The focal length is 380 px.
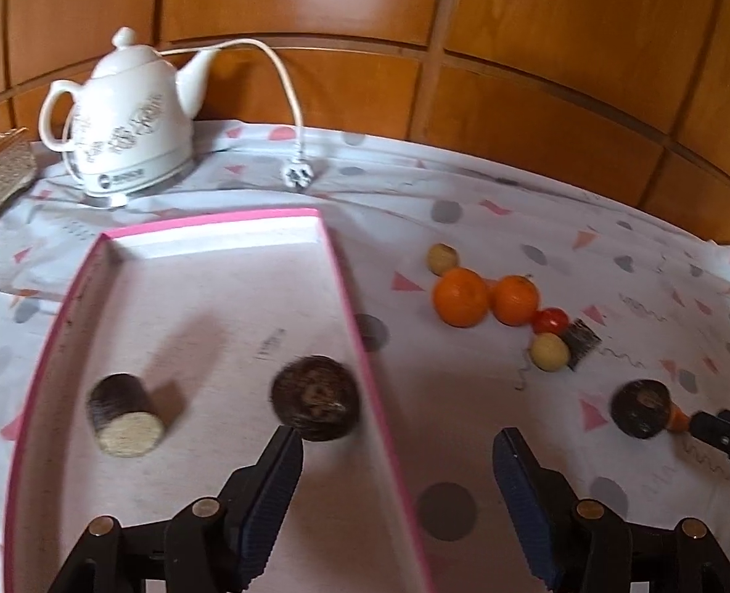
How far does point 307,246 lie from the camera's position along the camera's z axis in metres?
0.298

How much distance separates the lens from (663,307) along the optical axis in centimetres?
33.9

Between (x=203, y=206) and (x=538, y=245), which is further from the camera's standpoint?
(x=538, y=245)

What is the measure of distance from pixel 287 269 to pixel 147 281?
0.359 feet

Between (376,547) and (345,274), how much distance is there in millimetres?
192

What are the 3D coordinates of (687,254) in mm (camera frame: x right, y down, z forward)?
(527, -85, 457)

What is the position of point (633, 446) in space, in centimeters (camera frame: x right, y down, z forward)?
(18.2, 9.9, 19.6)

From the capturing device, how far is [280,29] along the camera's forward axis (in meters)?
0.387

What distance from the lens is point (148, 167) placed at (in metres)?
0.345

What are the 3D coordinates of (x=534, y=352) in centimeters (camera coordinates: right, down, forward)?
(11.5, 3.7, 23.8)

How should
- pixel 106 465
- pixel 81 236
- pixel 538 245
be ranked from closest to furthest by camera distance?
1. pixel 106 465
2. pixel 81 236
3. pixel 538 245

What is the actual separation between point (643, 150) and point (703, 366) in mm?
344

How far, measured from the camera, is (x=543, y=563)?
0.059 metres

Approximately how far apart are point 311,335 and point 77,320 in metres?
0.169

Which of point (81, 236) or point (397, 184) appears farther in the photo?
point (397, 184)

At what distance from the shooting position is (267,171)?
16.35 inches

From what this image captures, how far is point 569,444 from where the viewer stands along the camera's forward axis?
0.195m

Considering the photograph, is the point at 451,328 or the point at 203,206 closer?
the point at 451,328

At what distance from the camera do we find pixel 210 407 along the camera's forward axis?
0.604 feet

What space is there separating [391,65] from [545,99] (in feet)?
0.679

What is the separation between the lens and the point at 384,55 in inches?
16.06

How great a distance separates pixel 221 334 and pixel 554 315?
0.234m

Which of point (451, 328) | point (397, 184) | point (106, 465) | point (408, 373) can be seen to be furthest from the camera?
point (397, 184)
